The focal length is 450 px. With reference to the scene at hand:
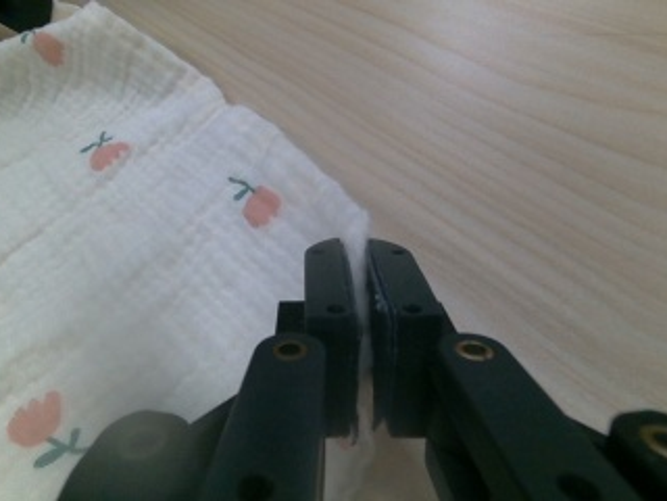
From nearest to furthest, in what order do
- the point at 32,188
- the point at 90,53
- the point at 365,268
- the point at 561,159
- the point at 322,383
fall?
the point at 322,383 < the point at 365,268 < the point at 561,159 < the point at 32,188 < the point at 90,53

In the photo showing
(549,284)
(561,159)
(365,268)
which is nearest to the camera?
(365,268)

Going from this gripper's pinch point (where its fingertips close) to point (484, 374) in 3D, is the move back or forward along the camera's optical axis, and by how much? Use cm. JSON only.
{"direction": "back", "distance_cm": 4.9}

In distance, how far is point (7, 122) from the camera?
0.693ft

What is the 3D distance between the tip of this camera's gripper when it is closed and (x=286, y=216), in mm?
45

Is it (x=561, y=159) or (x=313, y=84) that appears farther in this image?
(x=313, y=84)

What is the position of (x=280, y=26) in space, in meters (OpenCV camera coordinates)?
(-0.026, -0.108, 0.217)

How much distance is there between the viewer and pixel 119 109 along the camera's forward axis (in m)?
0.20

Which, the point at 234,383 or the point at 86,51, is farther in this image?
the point at 86,51

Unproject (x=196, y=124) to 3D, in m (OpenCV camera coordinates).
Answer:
(-0.057, -0.052, 0.185)

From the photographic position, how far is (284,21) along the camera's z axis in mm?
219

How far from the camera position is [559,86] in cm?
16.5

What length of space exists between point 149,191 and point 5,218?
0.205 feet

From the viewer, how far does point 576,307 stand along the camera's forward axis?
0.12 m

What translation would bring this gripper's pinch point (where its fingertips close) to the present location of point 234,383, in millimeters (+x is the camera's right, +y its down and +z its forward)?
(-29, 27, 1)

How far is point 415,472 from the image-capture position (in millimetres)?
107

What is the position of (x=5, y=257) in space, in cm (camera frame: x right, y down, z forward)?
(-12.4, 0.3, 16.4)

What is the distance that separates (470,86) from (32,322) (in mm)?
177

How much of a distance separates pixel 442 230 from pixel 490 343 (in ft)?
0.24

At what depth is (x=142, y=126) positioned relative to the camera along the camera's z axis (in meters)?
0.19

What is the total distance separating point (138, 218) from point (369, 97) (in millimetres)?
100

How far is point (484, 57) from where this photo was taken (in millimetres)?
179

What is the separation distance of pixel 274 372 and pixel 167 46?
0.22 metres

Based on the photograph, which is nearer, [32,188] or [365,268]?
[365,268]

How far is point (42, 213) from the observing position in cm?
17.3

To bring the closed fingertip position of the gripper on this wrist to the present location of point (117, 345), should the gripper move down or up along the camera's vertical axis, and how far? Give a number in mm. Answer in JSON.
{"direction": "down", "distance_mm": 23}

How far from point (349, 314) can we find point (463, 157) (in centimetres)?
10.0
